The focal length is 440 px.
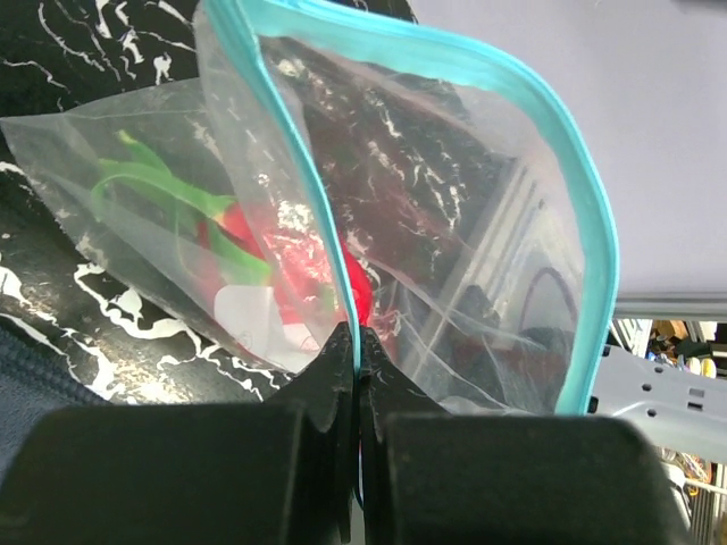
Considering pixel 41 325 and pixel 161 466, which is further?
pixel 41 325

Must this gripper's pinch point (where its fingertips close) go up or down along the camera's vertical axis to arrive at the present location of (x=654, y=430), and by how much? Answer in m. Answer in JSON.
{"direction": "down", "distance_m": 0.090}

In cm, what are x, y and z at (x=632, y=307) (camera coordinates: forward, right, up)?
(68.0, 41.3, -4.7)

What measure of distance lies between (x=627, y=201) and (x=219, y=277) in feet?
1.873

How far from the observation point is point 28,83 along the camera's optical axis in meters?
0.235

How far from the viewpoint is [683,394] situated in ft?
1.017

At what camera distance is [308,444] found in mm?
43

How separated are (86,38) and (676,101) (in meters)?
0.532

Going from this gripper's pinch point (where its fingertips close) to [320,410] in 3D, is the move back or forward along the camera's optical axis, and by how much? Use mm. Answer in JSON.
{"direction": "back", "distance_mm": 72}

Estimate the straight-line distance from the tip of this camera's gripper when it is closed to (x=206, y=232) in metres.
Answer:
0.083

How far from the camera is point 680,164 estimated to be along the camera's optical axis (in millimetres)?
506

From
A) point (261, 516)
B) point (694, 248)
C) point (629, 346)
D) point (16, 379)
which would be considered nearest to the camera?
point (261, 516)

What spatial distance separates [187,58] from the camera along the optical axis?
29.4 cm

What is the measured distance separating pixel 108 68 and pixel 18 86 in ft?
0.157

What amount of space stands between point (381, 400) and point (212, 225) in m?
0.128

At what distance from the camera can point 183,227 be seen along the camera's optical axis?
0.615 ft

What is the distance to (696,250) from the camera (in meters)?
0.580

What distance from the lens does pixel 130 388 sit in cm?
26.4

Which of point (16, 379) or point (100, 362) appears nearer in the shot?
point (16, 379)

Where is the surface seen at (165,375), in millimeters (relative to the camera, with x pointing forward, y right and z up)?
(277, -126, -62)

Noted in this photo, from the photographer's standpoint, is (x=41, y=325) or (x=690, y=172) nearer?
(x=41, y=325)

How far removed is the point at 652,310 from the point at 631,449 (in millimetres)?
755

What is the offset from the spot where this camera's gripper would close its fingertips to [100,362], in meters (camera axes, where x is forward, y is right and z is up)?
(0.104, -0.151, -0.030)

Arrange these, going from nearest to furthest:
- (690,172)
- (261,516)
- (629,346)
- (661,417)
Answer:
(261,516), (661,417), (690,172), (629,346)

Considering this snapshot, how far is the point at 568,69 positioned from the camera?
0.486 metres

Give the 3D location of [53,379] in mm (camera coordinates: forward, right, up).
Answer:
(229, -163, -54)
